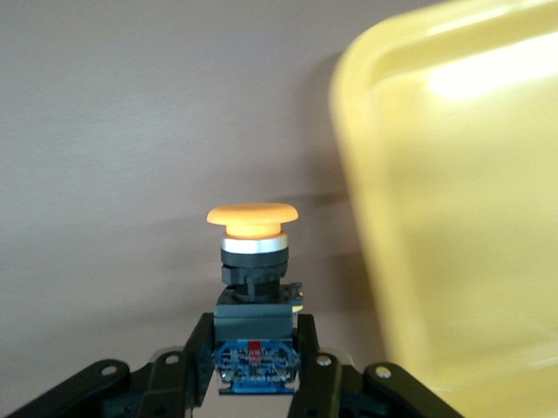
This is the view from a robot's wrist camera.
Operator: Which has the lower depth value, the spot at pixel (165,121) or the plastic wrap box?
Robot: This photo doesn't show any plastic wrap box.
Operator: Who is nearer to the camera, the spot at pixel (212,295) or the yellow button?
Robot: the yellow button
